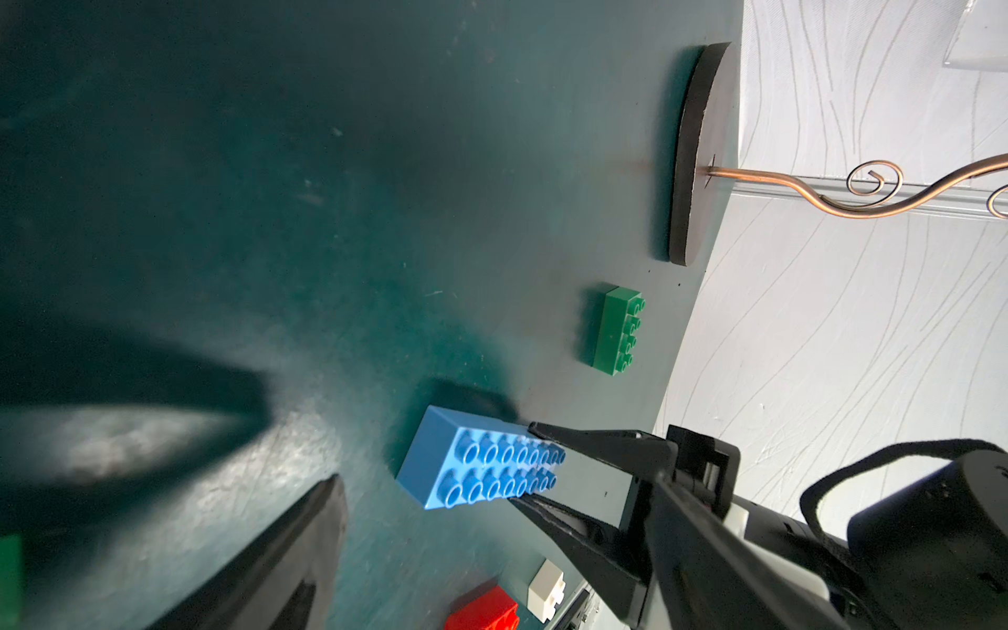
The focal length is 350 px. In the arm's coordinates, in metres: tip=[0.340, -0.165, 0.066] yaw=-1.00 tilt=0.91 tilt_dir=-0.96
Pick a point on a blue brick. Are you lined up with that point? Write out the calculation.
Blue brick: pixel (474, 458)
Where the gripper would land if lowered straight down: (381, 417)
Error right in the image ~ 0.025 m
Error up in the image ~ -0.026 m
Image right, in the arm's axes = (cos(yaw), sin(yaw)) = (cos(-1.00), sin(-1.00)) = (0.540, -0.841)
Image up, in the arm's axes = (-sin(yaw), cos(yaw)) = (0.841, 0.540)
Move = error right * image right + error up * image up = 0.025 * (0.540, -0.841) + (-0.026) * (0.841, 0.540) = (-0.008, -0.035) m
Target = tip + move = (0.340, -0.165) + (-0.008, -0.035) = (0.332, -0.200) m
Length of the move = sqrt((-0.008)**2 + (-0.035)**2) = 0.036 m
Lined up (within 0.02 m)? 0.036 >= 0.02, so no
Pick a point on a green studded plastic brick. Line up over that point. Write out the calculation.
Green studded plastic brick: pixel (625, 303)
Where the gripper would land if lowered straight down: (381, 417)
Error right in the image ~ 0.199 m
Error up in the image ~ -0.025 m, after correcting for the viewing angle (in raw pixels, the point is above the landing spot)
Image right, in the arm's axes = (cos(yaw), sin(yaw)) = (cos(-1.00), sin(-1.00)) = (0.540, -0.841)
Image up, in the arm's axes = (-sin(yaw), cos(yaw)) = (0.841, 0.540)
Move = error right * image right + error up * image up = 0.199 * (0.540, -0.841) + (-0.025) * (0.841, 0.540) = (0.086, -0.181) m
Target = tip + move = (0.340, -0.165) + (0.086, -0.181) = (0.426, -0.346) m
Length of the move = sqrt(0.086**2 + (-0.181)**2) = 0.200 m
Already lined up (within 0.02 m)? 0.200 >= 0.02, so no
